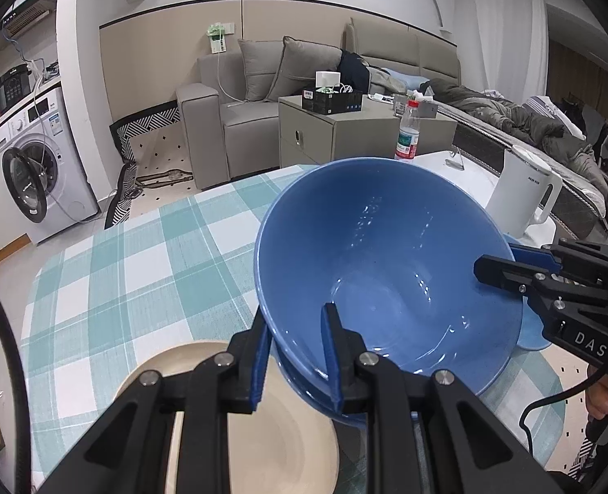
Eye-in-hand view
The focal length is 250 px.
(1) please estimate depth for the cream plate at (267, 432)
Give it in metres. Just the number.
Solution: 0.172
(2) Find the depth of the large blue bowl at (386, 261). Give it in metres. Just the number.
Solution: 0.197
(3) Along the viewing direction, how far away is the checked tablecloth at (137, 268)? Give it in metres. Just the number.
Solution: 0.311
